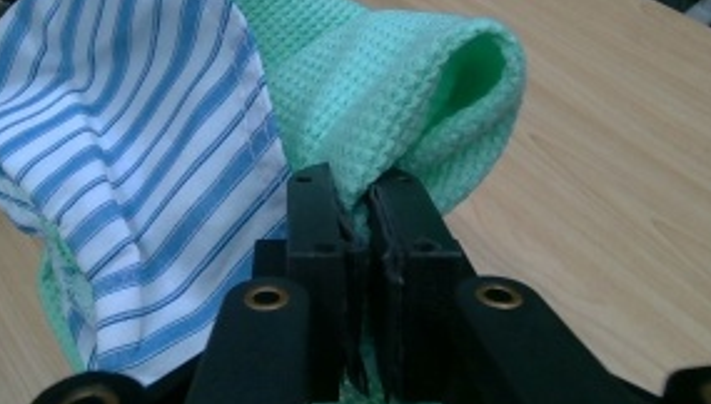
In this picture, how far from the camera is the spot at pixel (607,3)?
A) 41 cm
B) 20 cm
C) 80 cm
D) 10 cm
A) 41 cm

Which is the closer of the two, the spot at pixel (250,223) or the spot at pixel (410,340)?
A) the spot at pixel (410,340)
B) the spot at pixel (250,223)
A) the spot at pixel (410,340)

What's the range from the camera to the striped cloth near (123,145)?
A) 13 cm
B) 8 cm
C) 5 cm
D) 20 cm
A) 13 cm

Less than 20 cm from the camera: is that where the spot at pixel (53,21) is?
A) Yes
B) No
A) Yes

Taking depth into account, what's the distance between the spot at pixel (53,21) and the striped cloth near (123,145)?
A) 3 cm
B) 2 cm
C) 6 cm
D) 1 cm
A) 3 cm

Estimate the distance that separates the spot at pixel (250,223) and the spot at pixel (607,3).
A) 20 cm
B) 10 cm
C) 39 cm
C) 39 cm

